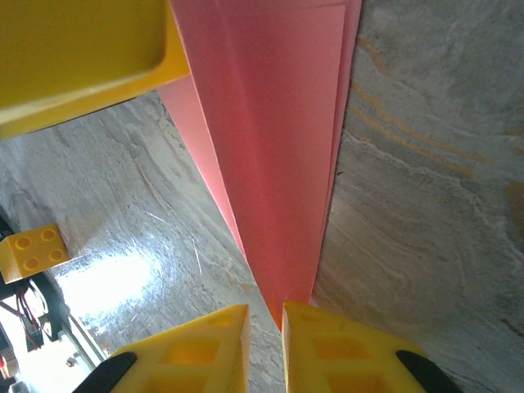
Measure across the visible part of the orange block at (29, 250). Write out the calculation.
Physical size ≈ 3.2 cm
Edge pixels: (23, 231), (37, 273)
Apparent size = √((37 - 23)² + (273 - 231)²) = 44 px
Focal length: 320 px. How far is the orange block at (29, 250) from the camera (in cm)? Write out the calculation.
Distance = focal length · physical size / apparent size = 320 · 3.2 / 44 = 23.3 cm
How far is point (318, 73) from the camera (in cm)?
7.7
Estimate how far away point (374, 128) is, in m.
0.07
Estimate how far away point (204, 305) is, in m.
0.14
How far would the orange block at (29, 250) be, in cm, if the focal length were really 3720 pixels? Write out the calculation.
Distance = focal length · physical size / apparent size = 3720 · 3.2 / 44 = 270.5 cm
